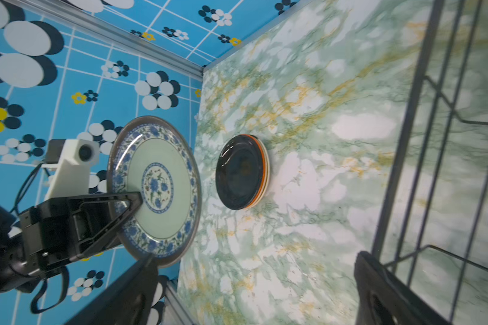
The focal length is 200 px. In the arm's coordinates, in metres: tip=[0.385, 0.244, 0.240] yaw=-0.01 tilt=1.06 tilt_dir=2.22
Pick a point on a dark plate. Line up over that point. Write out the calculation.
Dark plate: pixel (239, 164)
Going straight down, the gripper lands at: (393, 236)
Error right in the image ≈ -0.260 m
Error up in the image ≈ 0.121 m
Image right, in the arm's axes = (cos(yaw), sin(yaw)) = (cos(-0.01), sin(-0.01)) = (1.000, -0.010)
Image up, in the arm's axes = (-sin(yaw), cos(yaw)) = (0.010, 1.000)
Move = error right × image right + error up × image up = -0.260 × (1.000, -0.010) + 0.121 × (0.010, 1.000) = (-0.259, 0.124) m
Goal = tip + move = (0.385, 0.244) + (-0.259, 0.124) = (0.126, 0.368) m
Distance to move = √((-0.259)² + 0.124²) = 0.287 m
Lined up to begin with (within 0.02 m)? 0.287 ≥ 0.02, so no
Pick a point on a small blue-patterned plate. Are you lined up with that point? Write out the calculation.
Small blue-patterned plate: pixel (151, 162)
Going straight down, the gripper lands at: (393, 236)
Error right in the image ≈ -0.170 m
Error up in the image ≈ 0.075 m
Image right, in the arm's axes = (cos(yaw), sin(yaw)) = (cos(-0.01), sin(-0.01)) = (1.000, -0.010)
Image up, in the arm's axes = (-sin(yaw), cos(yaw)) = (0.010, 1.000)
Move = error right × image right + error up × image up = -0.170 × (1.000, -0.010) + 0.075 × (0.010, 1.000) = (-0.169, 0.077) m
Goal = tip + move = (0.385, 0.244) + (-0.169, 0.077) = (0.216, 0.321) m
Distance to move = √((-0.169)² + 0.077²) = 0.186 m
Lined up (within 0.02 m)? 0.186 ≥ 0.02, so no
